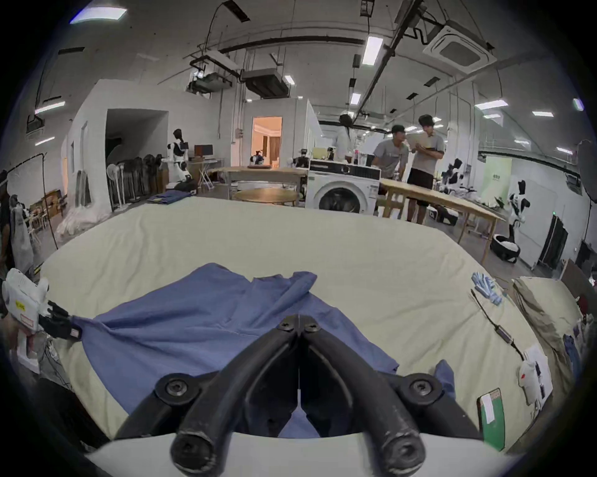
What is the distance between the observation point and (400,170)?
7.495 ft

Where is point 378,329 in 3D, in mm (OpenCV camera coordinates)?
(154, 174, 289)

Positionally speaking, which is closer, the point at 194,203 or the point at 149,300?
the point at 149,300

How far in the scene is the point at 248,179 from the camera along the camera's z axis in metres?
1.560

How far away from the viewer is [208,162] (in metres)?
4.374

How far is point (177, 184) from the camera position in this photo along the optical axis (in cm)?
303.0

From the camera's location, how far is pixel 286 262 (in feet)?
1.582

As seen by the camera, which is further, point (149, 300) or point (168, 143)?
point (168, 143)

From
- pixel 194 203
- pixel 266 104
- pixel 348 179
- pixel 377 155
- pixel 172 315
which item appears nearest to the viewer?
pixel 172 315

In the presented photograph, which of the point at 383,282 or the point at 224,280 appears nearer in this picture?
the point at 224,280

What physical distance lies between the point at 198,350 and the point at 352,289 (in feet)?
1.128

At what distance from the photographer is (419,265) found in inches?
19.99

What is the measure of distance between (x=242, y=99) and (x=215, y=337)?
723.3cm

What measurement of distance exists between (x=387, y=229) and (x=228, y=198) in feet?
5.441

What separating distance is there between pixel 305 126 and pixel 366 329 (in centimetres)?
651.1

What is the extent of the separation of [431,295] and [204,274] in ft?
1.904

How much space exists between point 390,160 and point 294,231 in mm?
2400

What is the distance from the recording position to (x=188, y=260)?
1.430ft

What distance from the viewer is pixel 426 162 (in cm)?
175.1

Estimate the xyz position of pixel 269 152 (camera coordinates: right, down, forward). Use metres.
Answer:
(-1.148, -3.354, 6.311)

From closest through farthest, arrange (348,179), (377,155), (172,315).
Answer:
(172,315) < (348,179) < (377,155)

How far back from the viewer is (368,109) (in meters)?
7.002

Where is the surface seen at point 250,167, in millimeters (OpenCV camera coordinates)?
(-453, -673, 1540)
